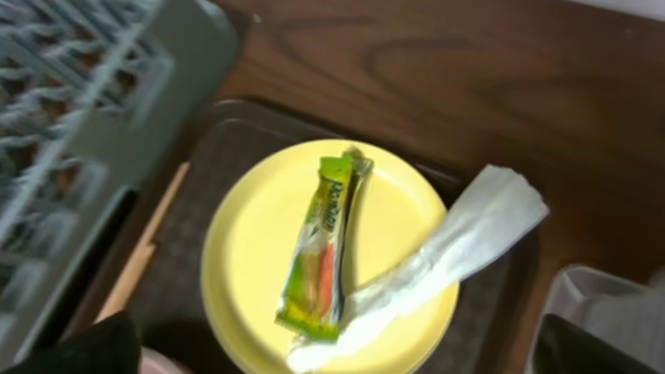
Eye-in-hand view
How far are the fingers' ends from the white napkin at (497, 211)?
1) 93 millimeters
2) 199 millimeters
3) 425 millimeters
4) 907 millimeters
2
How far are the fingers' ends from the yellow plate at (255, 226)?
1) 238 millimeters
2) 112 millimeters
1
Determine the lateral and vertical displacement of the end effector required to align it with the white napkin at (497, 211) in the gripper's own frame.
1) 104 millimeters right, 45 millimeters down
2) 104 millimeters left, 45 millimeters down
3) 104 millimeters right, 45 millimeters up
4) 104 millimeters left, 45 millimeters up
1
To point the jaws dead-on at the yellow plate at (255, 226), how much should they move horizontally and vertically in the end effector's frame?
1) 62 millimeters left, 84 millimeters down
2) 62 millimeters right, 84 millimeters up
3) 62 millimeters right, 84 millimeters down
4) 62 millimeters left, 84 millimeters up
1
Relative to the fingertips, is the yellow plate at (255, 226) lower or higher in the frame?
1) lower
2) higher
2
